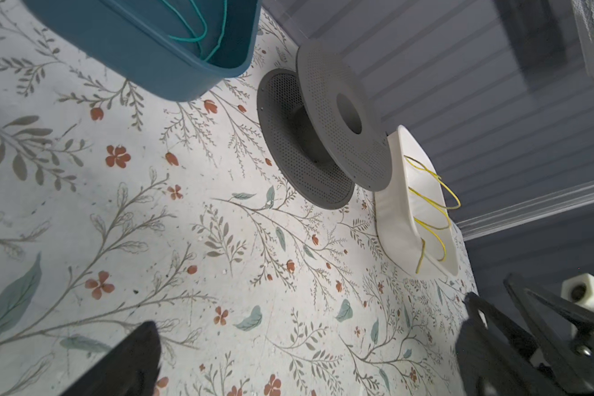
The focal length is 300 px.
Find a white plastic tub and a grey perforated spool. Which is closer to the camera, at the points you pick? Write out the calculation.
White plastic tub: at (399, 204), depth ≈ 44.2 cm
Grey perforated spool: at (318, 181), depth ≈ 39.1 cm
Depths: 39.1 < 44.2
Closer to the camera: grey perforated spool
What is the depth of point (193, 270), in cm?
22.1
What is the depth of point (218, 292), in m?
0.23
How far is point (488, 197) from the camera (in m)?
0.82
